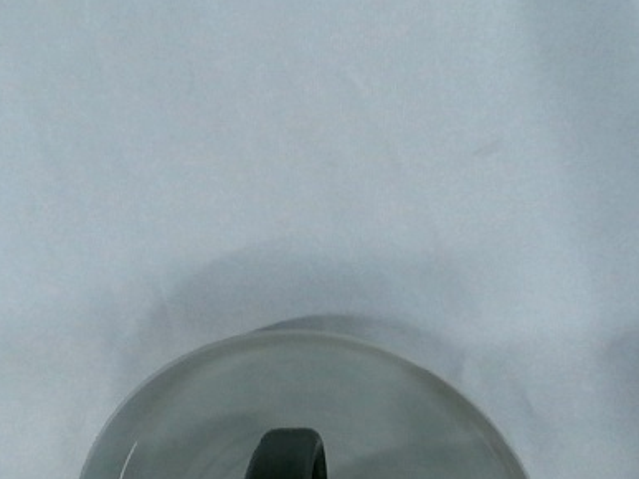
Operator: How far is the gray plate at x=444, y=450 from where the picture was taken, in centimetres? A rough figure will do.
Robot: It's roughly 23 centimetres from the lens.
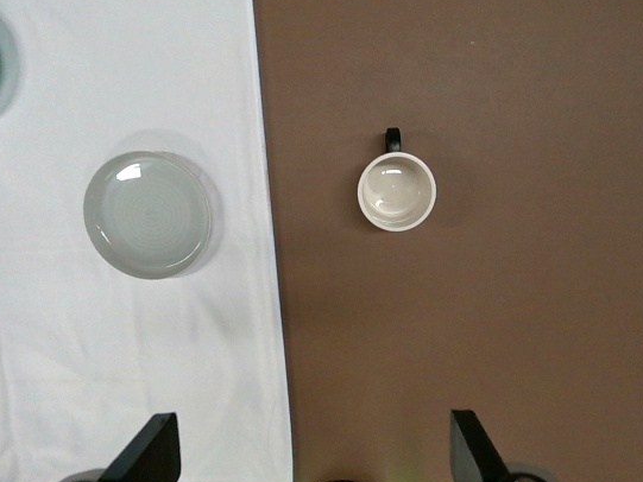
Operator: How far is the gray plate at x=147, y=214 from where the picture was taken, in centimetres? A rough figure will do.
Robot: It's roughly 67 centimetres from the lens.
